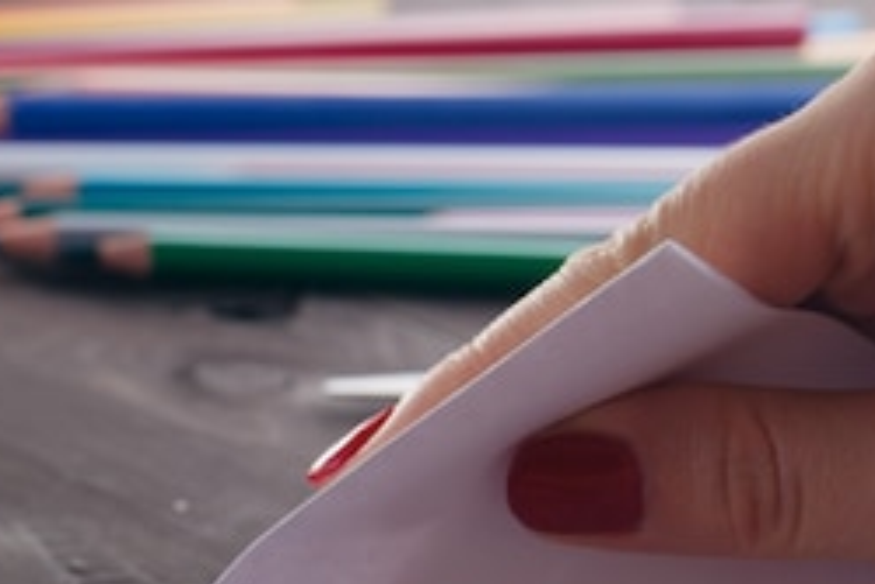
Edge to edge, the green colored pencil at (344, 260) spans 0.8 cm.
Looking through the camera, the green colored pencil at (344, 260) is about 65.9 cm away.
